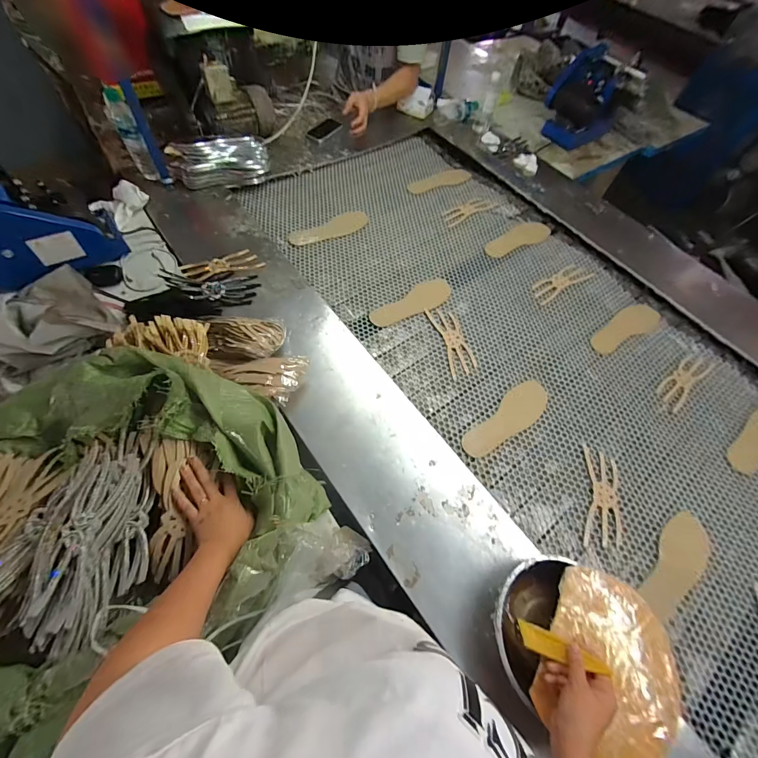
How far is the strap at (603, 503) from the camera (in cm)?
73.2
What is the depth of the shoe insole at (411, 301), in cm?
95.1
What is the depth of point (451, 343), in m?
0.896
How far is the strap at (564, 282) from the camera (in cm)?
102.7
